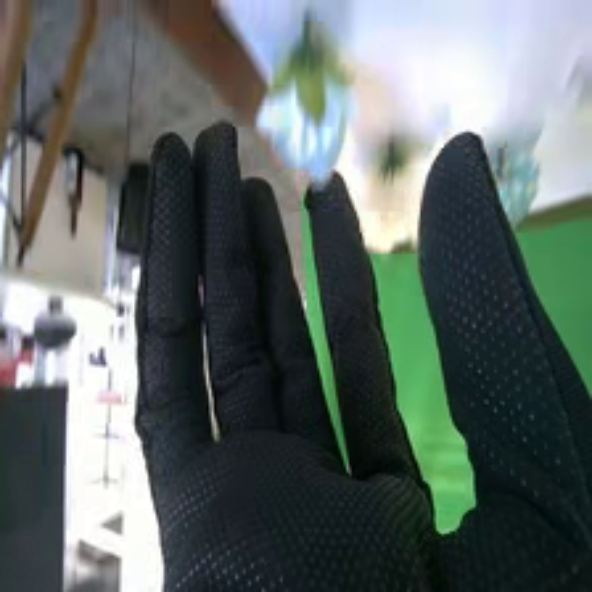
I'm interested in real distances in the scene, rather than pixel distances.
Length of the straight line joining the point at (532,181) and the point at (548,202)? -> Roughly 0.111 m in a straight line.
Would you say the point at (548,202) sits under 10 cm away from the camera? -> no
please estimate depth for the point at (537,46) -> Roughly 0.149 m from the viewpoint.
